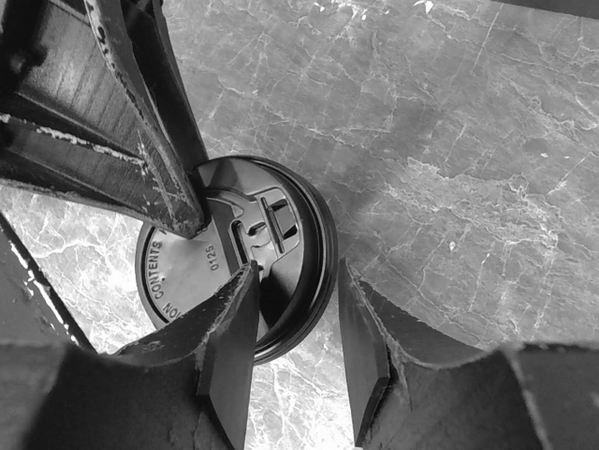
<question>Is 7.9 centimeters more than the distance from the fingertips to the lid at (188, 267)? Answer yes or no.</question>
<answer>yes</answer>
